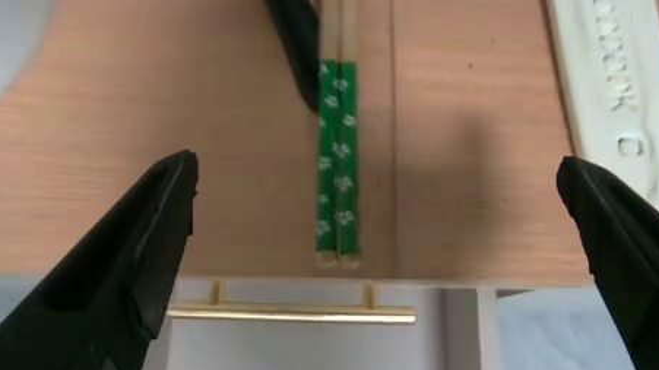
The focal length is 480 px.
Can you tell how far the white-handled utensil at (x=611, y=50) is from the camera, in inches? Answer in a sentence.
The white-handled utensil at (x=611, y=50) sits 8.2 inches from the camera.
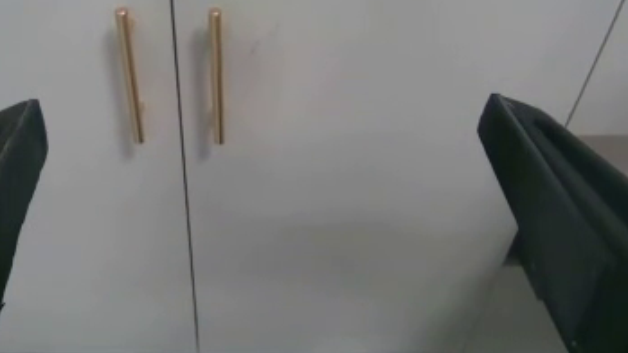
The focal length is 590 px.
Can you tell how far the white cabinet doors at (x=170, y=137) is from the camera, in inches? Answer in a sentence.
The white cabinet doors at (x=170, y=137) sits 23.3 inches from the camera.
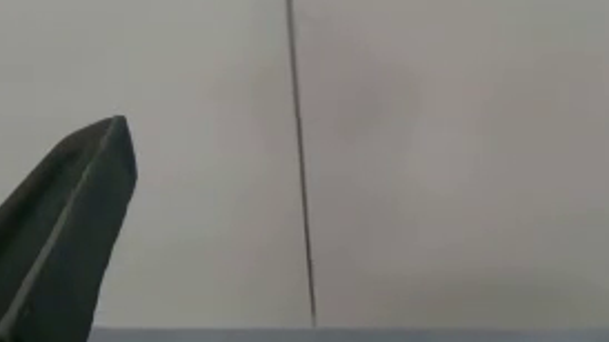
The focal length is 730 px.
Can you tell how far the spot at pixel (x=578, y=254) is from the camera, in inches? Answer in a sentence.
The spot at pixel (x=578, y=254) sits 26.4 inches from the camera.
